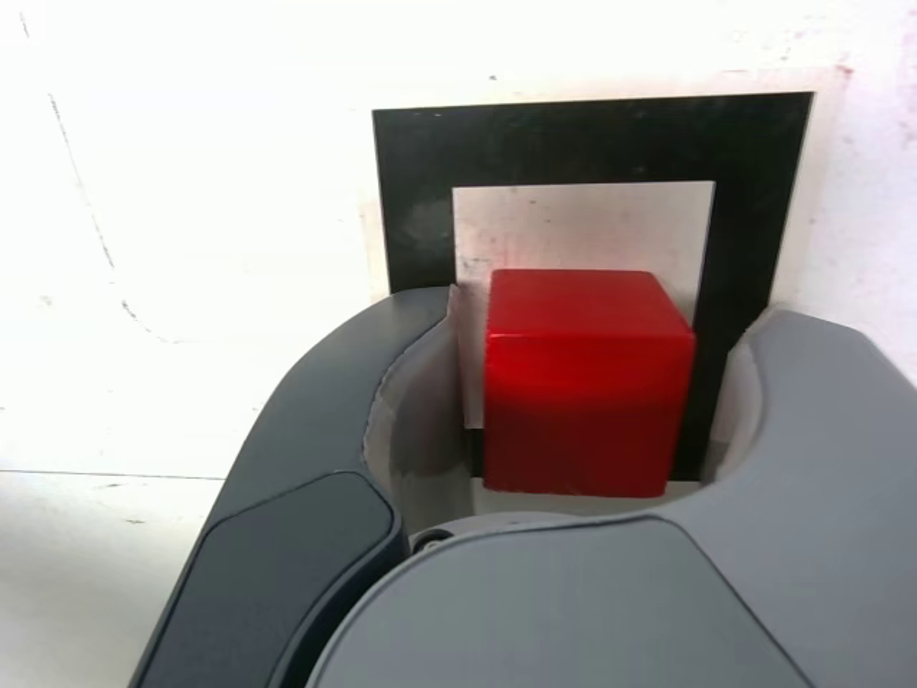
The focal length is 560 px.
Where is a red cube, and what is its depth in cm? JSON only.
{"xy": [591, 347], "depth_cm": 10.7}
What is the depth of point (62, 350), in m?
0.167
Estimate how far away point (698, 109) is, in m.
0.123
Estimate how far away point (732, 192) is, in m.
0.129
